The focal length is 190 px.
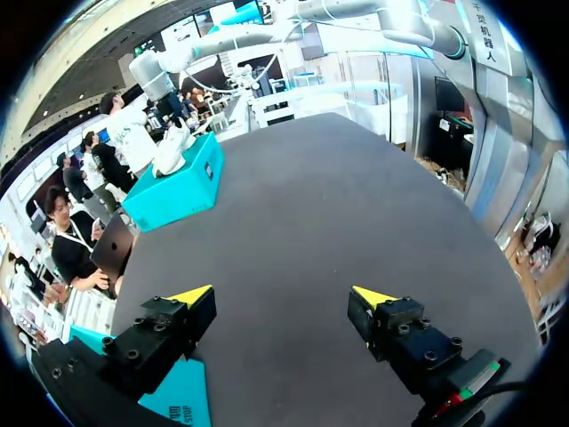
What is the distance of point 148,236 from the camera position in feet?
1.67

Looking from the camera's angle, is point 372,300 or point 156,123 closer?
point 372,300

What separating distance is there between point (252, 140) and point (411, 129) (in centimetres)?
175.8

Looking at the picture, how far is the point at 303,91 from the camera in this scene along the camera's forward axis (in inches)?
74.02

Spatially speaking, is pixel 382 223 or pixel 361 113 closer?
pixel 382 223

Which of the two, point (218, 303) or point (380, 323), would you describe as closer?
point (380, 323)

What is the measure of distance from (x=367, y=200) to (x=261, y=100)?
7.144 feet

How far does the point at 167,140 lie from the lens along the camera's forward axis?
0.52 metres

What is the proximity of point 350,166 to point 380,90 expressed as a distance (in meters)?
2.68

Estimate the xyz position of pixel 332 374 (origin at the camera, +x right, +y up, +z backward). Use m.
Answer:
(0.068, -0.213, -0.184)

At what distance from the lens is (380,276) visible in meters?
0.27

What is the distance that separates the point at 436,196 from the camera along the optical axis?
35.4 cm

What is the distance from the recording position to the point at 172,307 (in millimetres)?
68

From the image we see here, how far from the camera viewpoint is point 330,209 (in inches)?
16.16

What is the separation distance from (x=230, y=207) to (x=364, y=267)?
367mm

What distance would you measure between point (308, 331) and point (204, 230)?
1.153 feet

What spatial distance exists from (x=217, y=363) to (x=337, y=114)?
3.853 ft

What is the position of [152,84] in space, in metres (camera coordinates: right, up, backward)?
(-0.425, 0.433, -0.384)

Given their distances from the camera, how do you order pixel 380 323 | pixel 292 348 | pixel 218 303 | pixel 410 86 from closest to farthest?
pixel 380 323 < pixel 292 348 < pixel 218 303 < pixel 410 86

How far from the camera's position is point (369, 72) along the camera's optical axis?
2722 mm

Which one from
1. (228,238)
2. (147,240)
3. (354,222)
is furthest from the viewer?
(147,240)

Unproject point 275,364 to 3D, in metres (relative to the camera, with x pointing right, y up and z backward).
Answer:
(-0.011, -0.212, -0.212)

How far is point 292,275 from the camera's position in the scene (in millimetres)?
317
